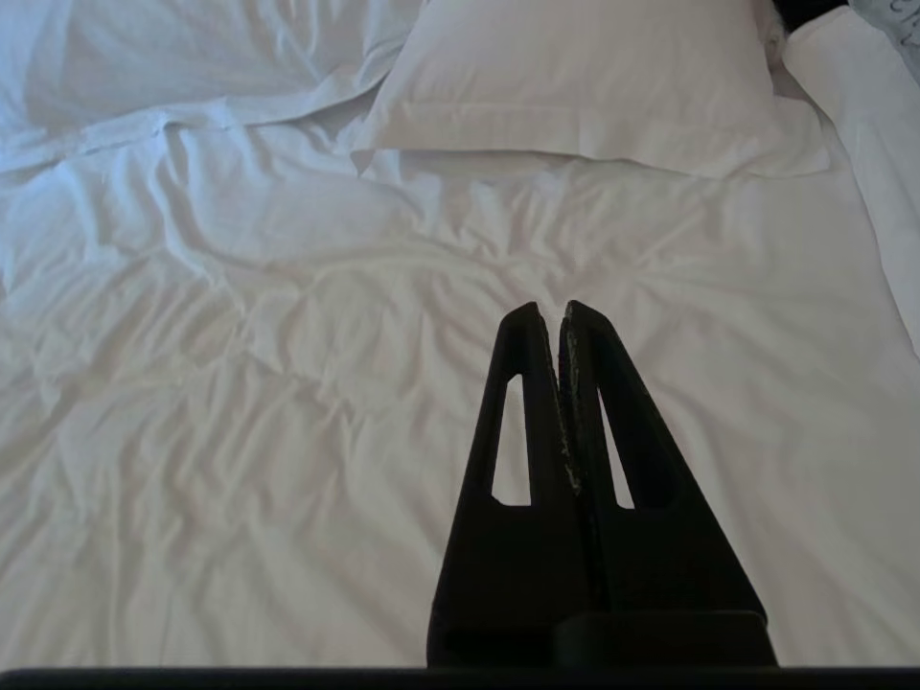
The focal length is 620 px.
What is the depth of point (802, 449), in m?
0.449
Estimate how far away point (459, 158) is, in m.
0.690
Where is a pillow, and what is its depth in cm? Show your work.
Position in the image: (602, 80)
Edge pixels: (380, 88), (771, 88)
Size in pixels = 771 - 380 = 391 px
Physical size ≈ 40.2 cm
Distance = focal length · physical size / size in pixels = 620 · 40.2 / 391 = 63.7 cm
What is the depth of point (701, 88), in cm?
61.2
